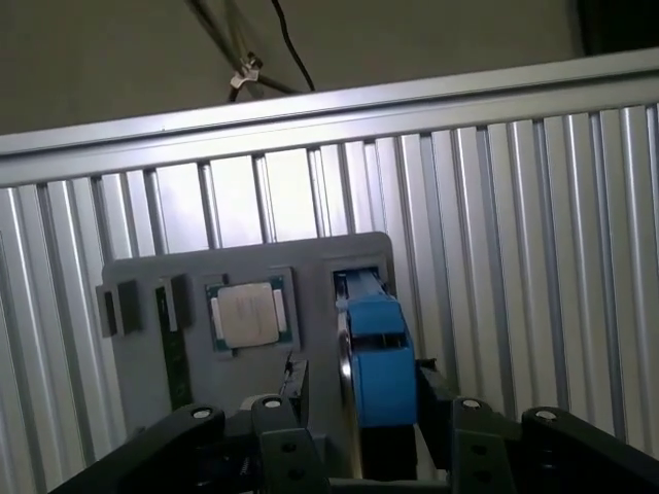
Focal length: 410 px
Let me know the depth of point 126,282. In cm, please.
27.8 centimeters
I'm trying to tell which is farther from the camera, the green memory stick near 170,341 or the disk near 376,351.
the green memory stick
Which is closest to the camera between point 227,26 and point 213,300?
point 213,300
I'd like to know which is nearer the camera: point 311,362 or point 207,63.
point 311,362
At what distance from the camera does point 494,246 appear? In cm, please.
29.6 centimeters
What's the camera depth reading for point 202,325? In cm, please.
28.2 centimeters
How far apart are the disk near 376,351 and point 202,325 in real space, point to point? In cm, please.
17.6 centimeters
